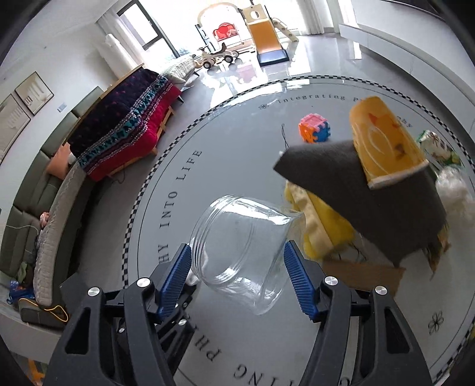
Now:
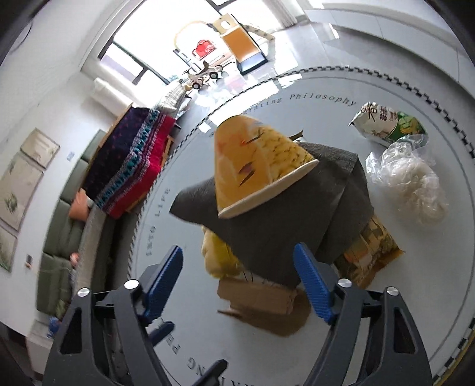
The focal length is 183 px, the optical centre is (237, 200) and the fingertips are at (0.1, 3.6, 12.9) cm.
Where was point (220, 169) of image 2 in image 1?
[374, 140]
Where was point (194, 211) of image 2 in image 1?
[321, 175]
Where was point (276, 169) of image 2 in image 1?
[416, 157]
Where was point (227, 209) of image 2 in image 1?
[388, 177]
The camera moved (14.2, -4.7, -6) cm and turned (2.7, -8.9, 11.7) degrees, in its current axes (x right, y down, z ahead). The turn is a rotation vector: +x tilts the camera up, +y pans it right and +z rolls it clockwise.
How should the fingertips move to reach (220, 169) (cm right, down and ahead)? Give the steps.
In image 1: (374, 140)
Lens distortion: too large to triangulate
Estimated depth ≈ 16.5 cm
Right of the camera = (x - centre x) * depth / focal length = (220 - 237) * 16.5 / 183 = -1.5 cm
Down from the camera = (y - centre y) * depth / focal length = (169 - 200) * 16.5 / 183 = -2.8 cm
From the fingertips = (right, down, depth) - fingertips = (-1.5, -2.8, 16.5) - (0.1, 3.6, 12.9) = (-1.6, -6.4, 3.6) cm
Between the fingers? no
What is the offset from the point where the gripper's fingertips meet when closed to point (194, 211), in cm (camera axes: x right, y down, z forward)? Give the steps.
In image 1: (321, 175)
Lens distortion: small
Corrected for the turn = (321, 175) rotated by (-2.7, 8.9, -11.7) degrees = (351, 161)
Parallax in x = 351 - 194 = 157 px
Pixels from centre = 351 - 237 = 114 px
Depth = (focal length * move right - pixels from centre * move ahead) / parallax = (183 * 14.2 - 114 * (-6)) / 157 = (2598.6 - (-684)) / 157 = 3282.6 / 157 = 20.9 cm
Right of the camera = (x - centre x) * depth / focal length = (194 - 237) * 20.9 / 183 = -4.9 cm
Down from the camera = (y - centre y) * depth / focal length = (211 - 200) * 20.9 / 183 = 1.3 cm
From the fingertips = (right, down, depth) - fingertips = (-4.9, 1.3, 20.9) - (0.1, 3.6, 12.9) = (-5.0, -2.3, 8.0) cm
Between the fingers? no
